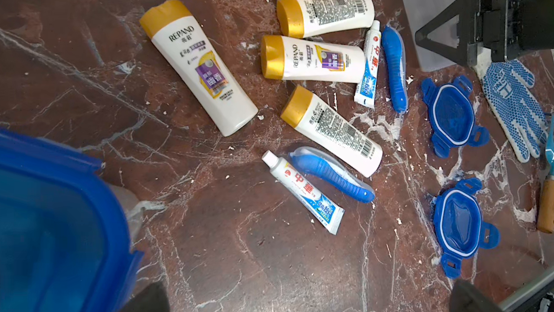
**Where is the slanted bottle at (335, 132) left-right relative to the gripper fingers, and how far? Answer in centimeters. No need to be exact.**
3 centimeters right

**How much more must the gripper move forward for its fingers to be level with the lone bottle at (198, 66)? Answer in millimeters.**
approx. 182 millimeters

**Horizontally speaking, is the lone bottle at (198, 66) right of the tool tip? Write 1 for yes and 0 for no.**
0

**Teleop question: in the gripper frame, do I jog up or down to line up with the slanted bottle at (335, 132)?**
down

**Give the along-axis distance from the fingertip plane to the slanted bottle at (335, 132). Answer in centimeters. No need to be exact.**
approx. 20 centimeters

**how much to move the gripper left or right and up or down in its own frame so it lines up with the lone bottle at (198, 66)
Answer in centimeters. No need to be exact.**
9 centimeters left, then 3 centimeters up

